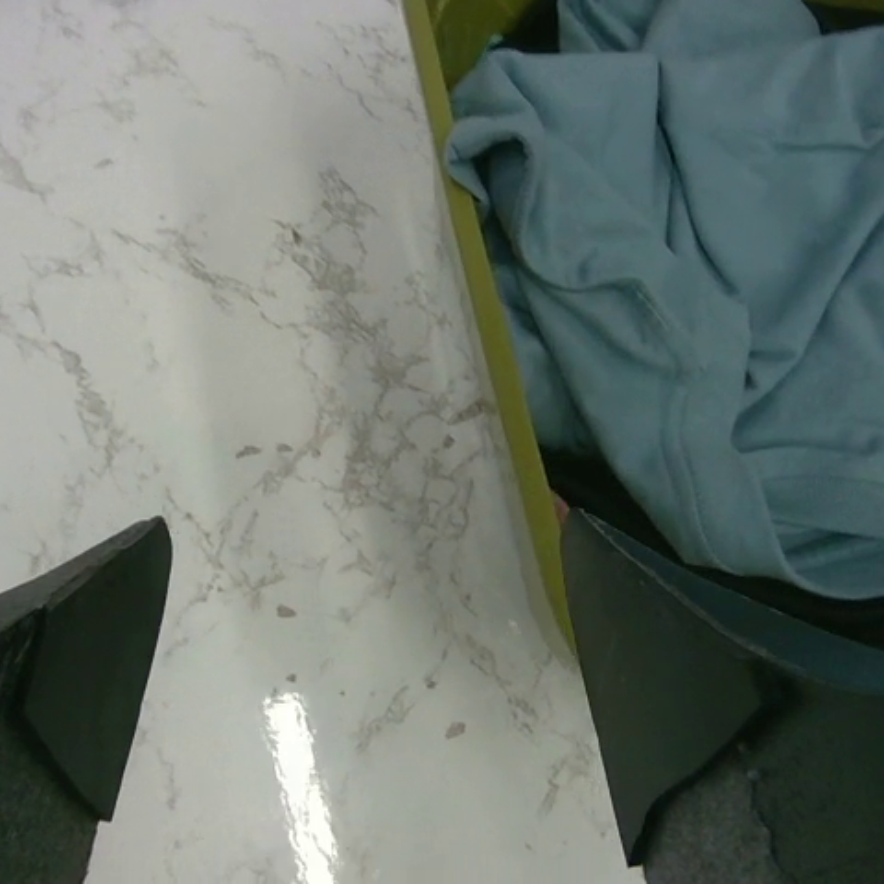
(1) How far the fingers are from the cloth at (x=711, y=185)? Tell me briefly.
Solution: My estimate: 0.234 m.
